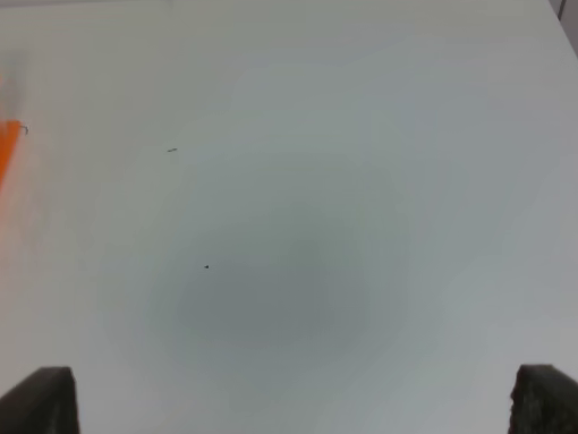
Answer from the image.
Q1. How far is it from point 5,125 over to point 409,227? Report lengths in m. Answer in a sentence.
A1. Measured point to point, point 5,125 and point 409,227 are 0.310 meters apart.

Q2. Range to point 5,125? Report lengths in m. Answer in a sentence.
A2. In camera coordinates, point 5,125 has a depth of 0.517 meters.

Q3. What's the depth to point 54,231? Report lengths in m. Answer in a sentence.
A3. The camera sees point 54,231 at a depth of 0.469 meters.

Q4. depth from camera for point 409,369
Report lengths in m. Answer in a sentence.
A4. Looking through the camera, point 409,369 is about 0.386 meters away.

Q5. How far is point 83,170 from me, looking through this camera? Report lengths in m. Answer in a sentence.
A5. Point 83,170 is at a depth of 0.510 meters.

